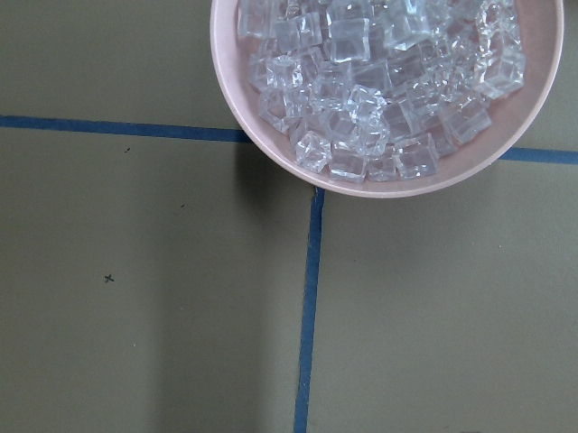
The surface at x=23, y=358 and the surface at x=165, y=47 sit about 29.0 cm from each other.
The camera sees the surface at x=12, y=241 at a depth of 35.5 cm.
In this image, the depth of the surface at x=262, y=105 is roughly 28.6 cm.
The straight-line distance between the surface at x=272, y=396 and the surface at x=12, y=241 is 25.6 cm.
